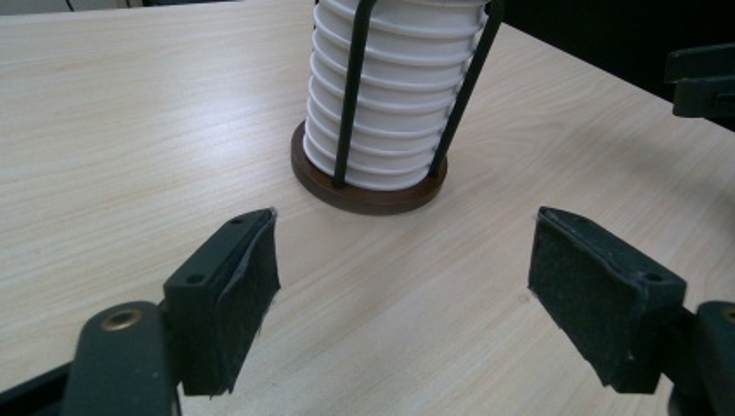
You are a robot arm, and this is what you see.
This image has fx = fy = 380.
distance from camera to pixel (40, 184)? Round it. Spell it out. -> twenty centimetres
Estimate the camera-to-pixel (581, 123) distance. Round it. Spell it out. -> thirty-six centimetres
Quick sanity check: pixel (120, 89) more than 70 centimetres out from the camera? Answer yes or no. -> no
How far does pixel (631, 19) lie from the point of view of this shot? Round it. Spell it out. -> forty-eight centimetres
